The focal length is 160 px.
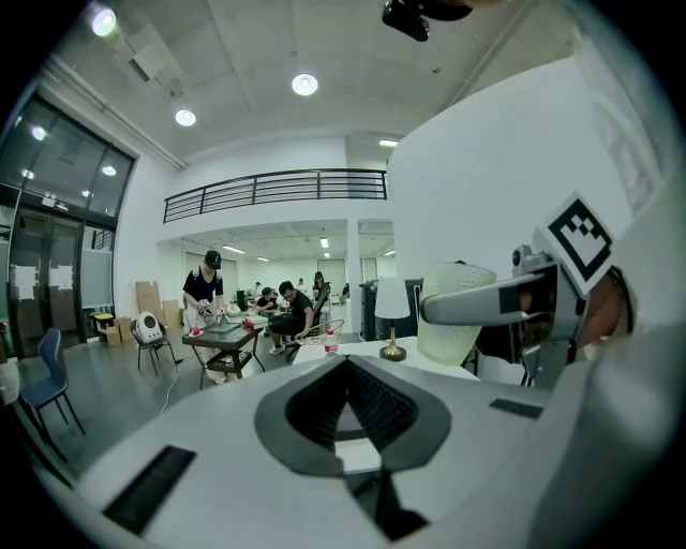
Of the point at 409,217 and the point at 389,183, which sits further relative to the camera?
the point at 389,183

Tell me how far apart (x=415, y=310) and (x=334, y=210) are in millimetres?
2566

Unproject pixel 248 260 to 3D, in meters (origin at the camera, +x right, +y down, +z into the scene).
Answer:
(-4.490, -0.667, 7.188)

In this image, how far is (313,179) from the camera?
135.83 inches

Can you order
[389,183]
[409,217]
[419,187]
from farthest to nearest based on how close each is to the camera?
[389,183], [409,217], [419,187]

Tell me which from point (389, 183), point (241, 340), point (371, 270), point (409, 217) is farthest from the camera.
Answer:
point (371, 270)

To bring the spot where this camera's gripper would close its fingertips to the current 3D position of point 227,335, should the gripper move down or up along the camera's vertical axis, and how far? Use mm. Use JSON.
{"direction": "down", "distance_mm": 540}

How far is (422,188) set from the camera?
2071 millimetres

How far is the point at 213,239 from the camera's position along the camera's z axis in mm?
4277

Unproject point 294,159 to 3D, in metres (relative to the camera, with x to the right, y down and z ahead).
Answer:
(-1.196, -2.946, 3.554)

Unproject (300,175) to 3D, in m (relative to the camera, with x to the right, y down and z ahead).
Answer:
(-0.960, -2.357, 3.453)

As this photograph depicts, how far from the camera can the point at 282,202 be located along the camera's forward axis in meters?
3.248

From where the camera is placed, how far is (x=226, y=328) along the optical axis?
145.5cm

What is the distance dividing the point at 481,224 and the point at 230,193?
4.847 meters

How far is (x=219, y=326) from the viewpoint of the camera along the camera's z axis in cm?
152.9

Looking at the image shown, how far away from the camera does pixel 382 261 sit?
26.359 ft

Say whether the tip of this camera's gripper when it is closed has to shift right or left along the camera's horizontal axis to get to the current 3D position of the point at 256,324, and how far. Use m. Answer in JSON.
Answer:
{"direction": "left", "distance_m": 0.879}

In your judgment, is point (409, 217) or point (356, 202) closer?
point (409, 217)

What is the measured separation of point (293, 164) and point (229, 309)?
20.626 ft

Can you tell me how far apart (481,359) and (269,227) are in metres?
4.272

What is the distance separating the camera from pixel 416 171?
2.162m

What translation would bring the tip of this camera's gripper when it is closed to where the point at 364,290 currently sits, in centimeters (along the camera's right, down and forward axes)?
(37.6, 20.7, 243.6)

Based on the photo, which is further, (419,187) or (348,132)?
(348,132)

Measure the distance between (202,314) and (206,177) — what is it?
4345 millimetres

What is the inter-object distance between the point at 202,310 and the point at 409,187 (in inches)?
136.07

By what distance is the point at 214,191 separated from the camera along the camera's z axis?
3.300m

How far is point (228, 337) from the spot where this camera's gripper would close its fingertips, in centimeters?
163.7
